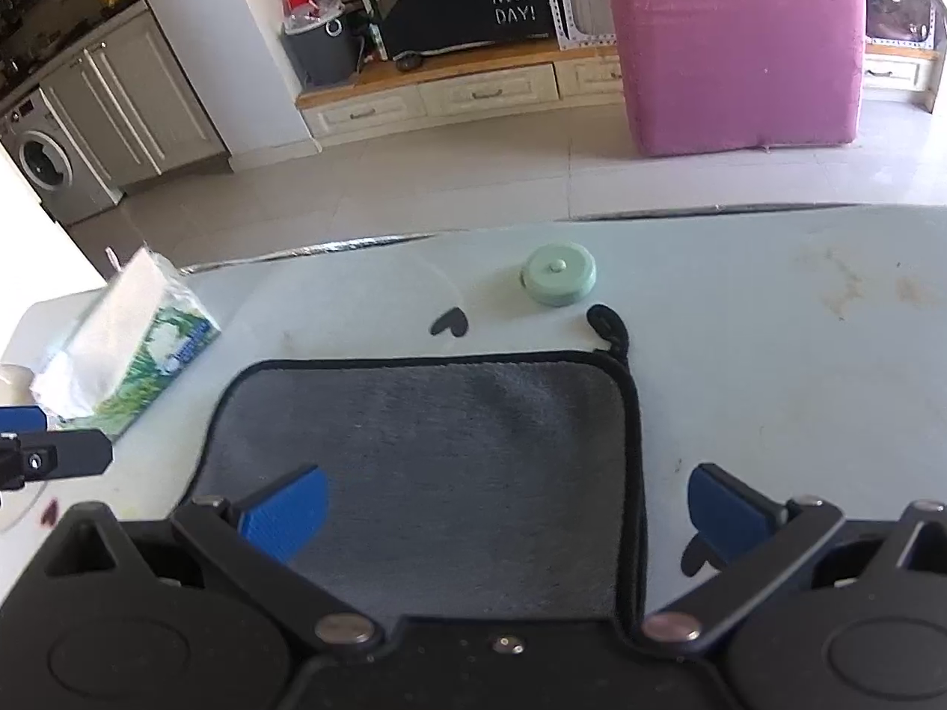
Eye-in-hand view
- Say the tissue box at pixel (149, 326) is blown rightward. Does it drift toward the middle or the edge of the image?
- The middle.
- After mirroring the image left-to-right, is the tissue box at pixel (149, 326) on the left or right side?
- Right.
